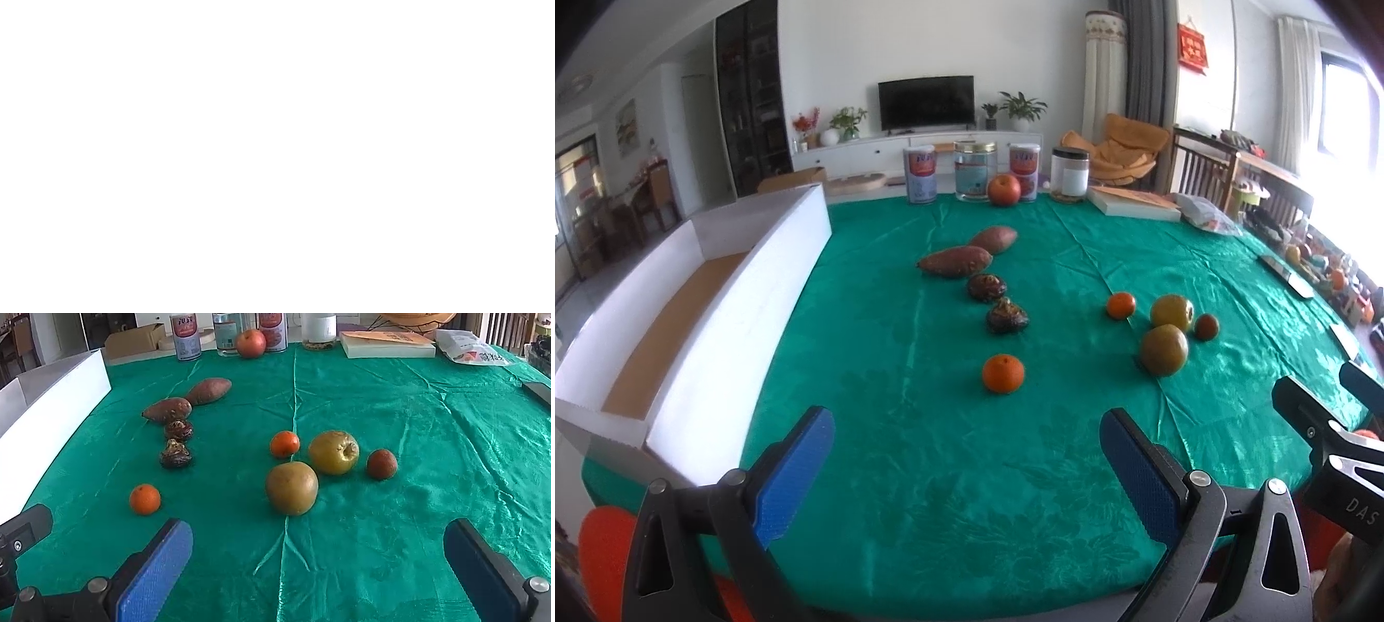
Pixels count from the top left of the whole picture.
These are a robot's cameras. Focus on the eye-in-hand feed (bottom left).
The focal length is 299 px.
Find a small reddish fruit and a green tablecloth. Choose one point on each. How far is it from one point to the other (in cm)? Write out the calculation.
Small reddish fruit: pixel (381, 463), depth: about 29.6 cm
Green tablecloth: pixel (360, 402), depth: about 44.5 cm
Difference in the image plane: about 7.8 cm
Depth difference = 44.5 - 29.6 = 14.9 cm
Distance = sqrt(difference in the image plane^2 + depth difference^2) = sqrt(7.8^2 + 14.9^2) = 16.8 cm
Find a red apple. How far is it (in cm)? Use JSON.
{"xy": [250, 343], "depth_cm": 59.9}
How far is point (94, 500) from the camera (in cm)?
27.5
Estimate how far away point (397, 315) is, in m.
1.874
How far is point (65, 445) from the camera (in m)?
0.371
